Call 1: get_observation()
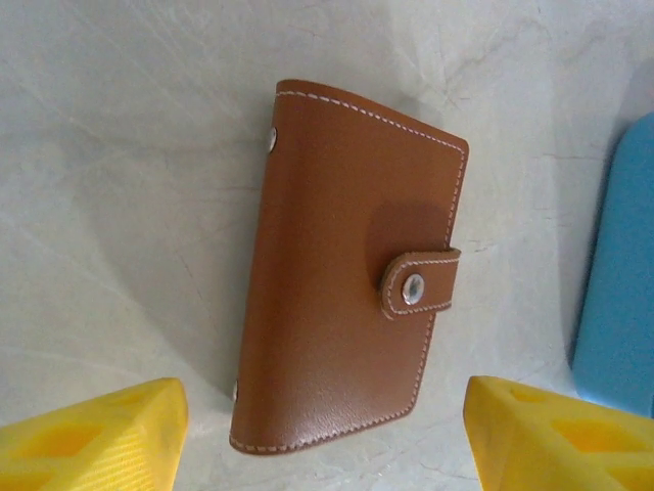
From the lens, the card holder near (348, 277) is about 117 millimeters away.
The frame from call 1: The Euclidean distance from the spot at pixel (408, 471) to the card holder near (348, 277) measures 119 millimeters.
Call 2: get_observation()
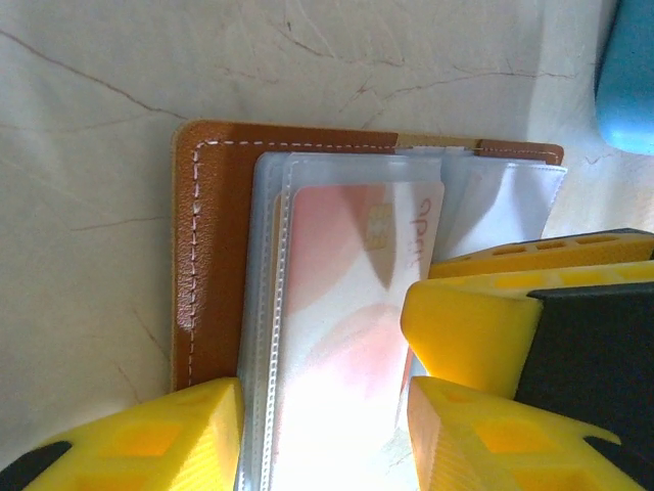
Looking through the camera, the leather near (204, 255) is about 80 millimeters away.
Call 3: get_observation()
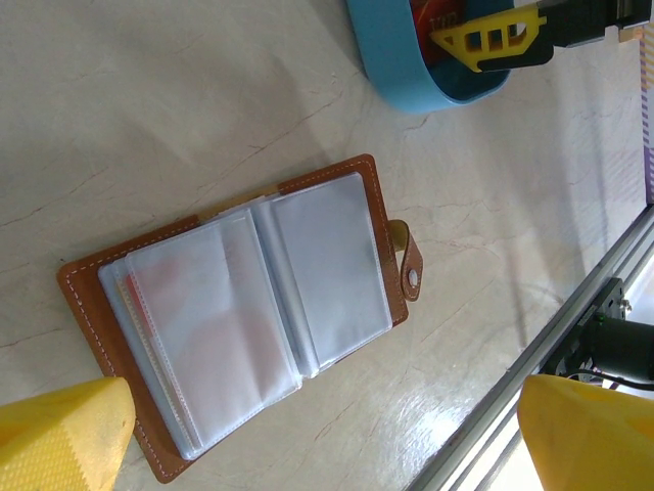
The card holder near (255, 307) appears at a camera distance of 187 millimeters.
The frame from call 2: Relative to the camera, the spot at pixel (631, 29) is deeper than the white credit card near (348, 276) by 79 millimeters.
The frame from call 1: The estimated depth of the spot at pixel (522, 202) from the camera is 194 millimeters.
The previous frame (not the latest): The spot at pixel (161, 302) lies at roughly 80 millimeters from the camera.
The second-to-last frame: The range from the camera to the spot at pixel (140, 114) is 67 millimeters.
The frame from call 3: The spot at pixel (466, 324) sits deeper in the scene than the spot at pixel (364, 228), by 95 millimeters.
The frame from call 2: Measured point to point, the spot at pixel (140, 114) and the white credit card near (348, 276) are 56 millimeters apart.
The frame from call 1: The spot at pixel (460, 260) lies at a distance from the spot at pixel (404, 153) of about 74 millimeters.
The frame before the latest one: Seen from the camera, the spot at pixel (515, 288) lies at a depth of 86 millimeters.
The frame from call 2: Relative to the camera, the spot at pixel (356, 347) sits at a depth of 109 millimeters.
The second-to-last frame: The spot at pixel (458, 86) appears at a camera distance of 123 millimeters.
